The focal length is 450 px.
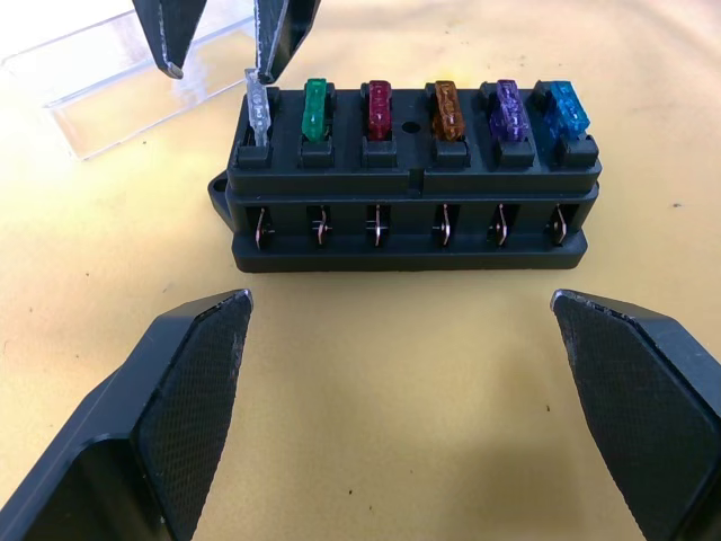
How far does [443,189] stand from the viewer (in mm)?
113

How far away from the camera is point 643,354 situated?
71mm

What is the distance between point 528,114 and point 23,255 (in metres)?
0.150

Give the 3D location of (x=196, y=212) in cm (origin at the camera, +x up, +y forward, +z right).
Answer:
(1.7, 13.9, -5.0)

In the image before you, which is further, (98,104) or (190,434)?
(98,104)

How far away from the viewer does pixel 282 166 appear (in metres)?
0.110

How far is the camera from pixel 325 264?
123 millimetres

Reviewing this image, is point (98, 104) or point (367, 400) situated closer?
point (367, 400)

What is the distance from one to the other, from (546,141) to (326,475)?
0.098 meters

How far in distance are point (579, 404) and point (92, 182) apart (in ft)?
0.518

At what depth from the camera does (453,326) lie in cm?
11.7

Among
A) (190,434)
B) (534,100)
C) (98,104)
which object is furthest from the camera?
(98,104)

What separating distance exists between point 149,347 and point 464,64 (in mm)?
169

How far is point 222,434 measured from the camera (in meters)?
0.080

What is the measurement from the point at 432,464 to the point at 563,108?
9.2 cm

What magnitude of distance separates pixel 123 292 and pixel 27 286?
2.7 cm

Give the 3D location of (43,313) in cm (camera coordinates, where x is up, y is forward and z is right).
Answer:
(-1.2, 11.8, -8.4)

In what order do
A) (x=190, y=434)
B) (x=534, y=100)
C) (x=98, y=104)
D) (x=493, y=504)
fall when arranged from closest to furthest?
(x=190, y=434) < (x=493, y=504) < (x=534, y=100) < (x=98, y=104)

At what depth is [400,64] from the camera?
0.603ft

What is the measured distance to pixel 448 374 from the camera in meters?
0.108

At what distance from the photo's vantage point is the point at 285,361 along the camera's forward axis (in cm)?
11.0

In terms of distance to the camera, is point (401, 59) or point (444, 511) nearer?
point (444, 511)

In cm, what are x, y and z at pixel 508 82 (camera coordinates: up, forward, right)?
(4.9, 11.8, 4.0)
